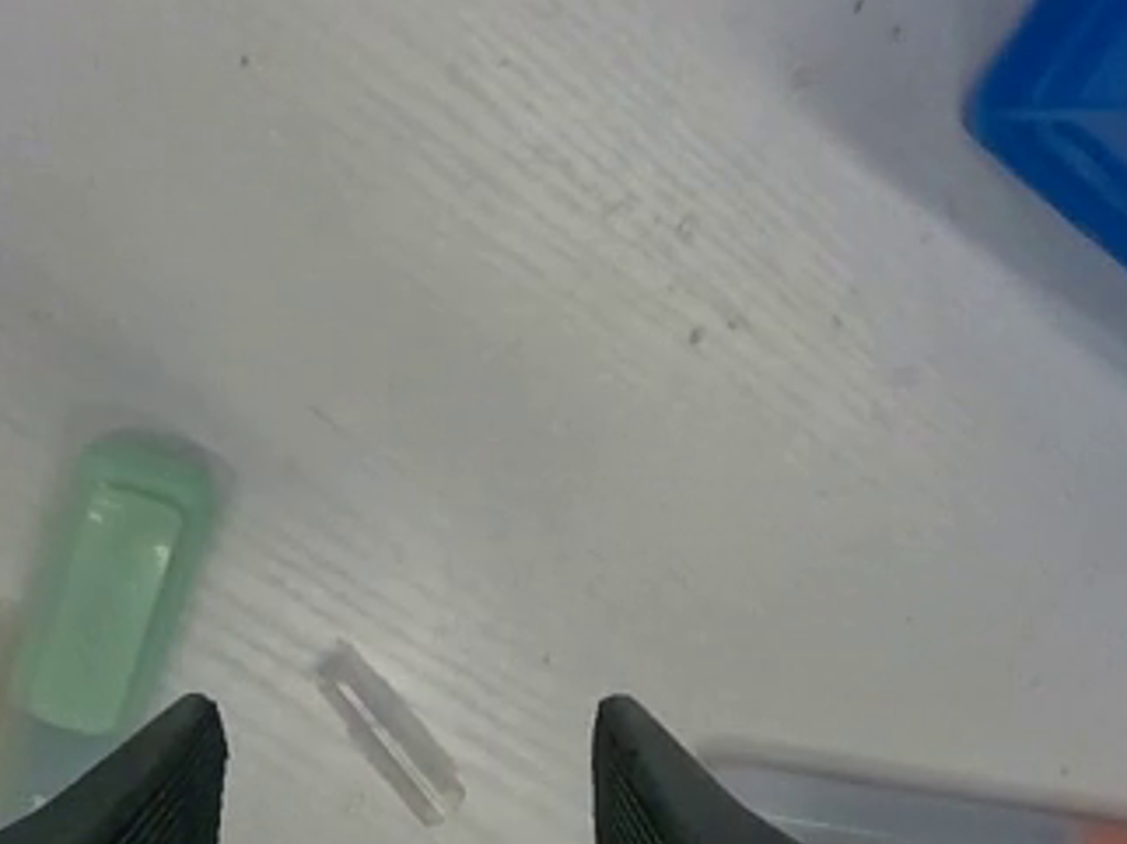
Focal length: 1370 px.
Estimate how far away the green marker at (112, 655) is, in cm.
21.9
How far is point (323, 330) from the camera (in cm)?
22.3
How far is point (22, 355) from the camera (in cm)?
21.7
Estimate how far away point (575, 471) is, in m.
0.236
